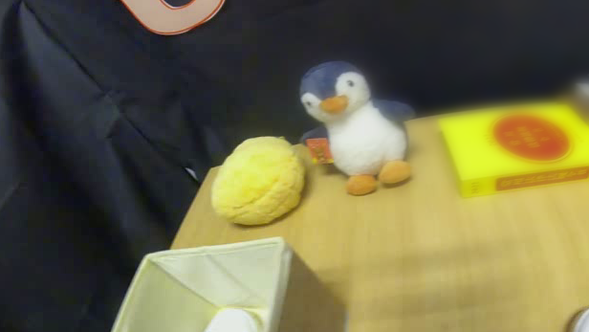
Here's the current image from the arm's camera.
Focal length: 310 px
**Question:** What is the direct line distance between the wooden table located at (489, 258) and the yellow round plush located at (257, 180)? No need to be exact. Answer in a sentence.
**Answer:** It comes to 34 cm.

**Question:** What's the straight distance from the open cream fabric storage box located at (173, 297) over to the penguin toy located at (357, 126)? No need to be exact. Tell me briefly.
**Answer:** 35 cm

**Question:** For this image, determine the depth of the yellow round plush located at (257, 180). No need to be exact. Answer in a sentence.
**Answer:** The camera is 46 cm from the yellow round plush located at (257, 180).

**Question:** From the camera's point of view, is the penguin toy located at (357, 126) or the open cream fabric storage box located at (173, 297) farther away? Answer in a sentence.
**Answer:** The penguin toy is deeper.

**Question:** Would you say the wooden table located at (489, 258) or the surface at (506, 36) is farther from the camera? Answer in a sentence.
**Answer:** The surface at (506, 36) is the farther one.

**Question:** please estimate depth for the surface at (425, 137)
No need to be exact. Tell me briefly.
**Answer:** Roughly 53 cm.

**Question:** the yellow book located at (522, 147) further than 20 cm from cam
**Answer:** yes

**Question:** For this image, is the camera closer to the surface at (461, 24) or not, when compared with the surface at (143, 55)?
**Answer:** yes

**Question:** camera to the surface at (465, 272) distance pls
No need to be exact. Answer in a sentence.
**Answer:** It's roughly 31 cm from the lens.

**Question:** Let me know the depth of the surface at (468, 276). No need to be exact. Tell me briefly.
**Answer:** Around 30 cm.

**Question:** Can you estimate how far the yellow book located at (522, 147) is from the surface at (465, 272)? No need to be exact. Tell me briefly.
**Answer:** About 23 cm, straight-line.

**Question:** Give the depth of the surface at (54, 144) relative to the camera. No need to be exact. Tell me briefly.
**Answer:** Around 71 cm.

